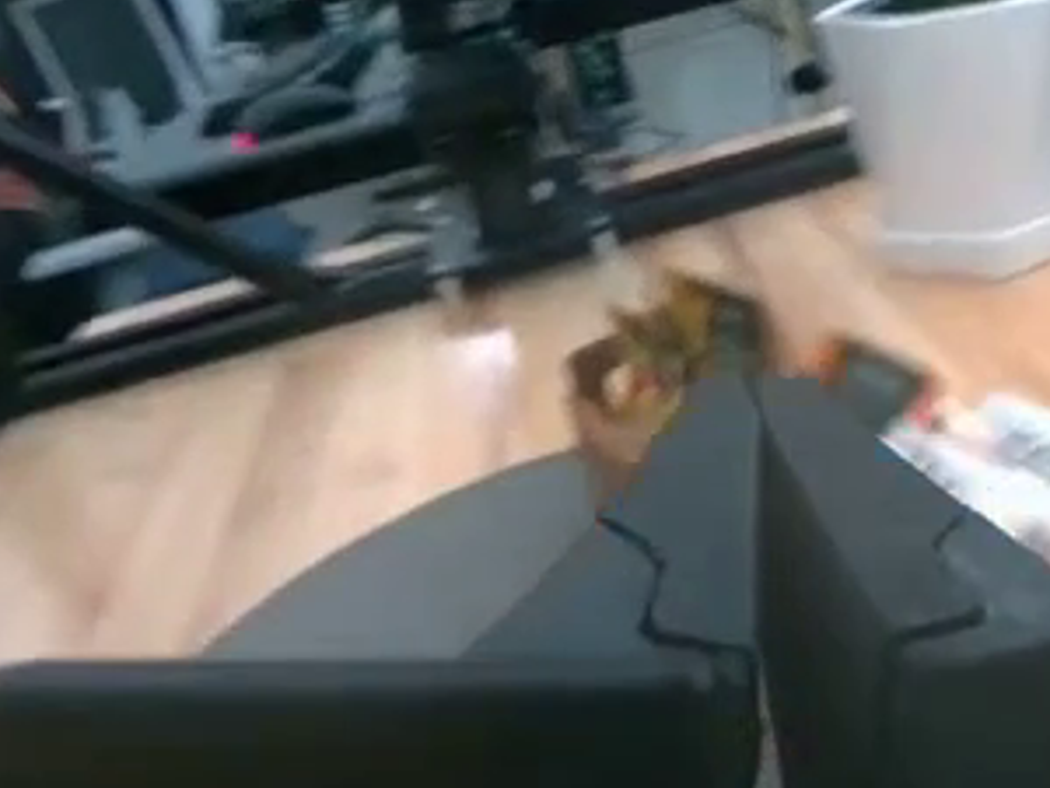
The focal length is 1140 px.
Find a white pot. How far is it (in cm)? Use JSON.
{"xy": [974, 78], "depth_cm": 54.7}
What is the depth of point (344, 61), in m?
1.189
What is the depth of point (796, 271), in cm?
65.5
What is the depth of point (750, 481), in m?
0.081
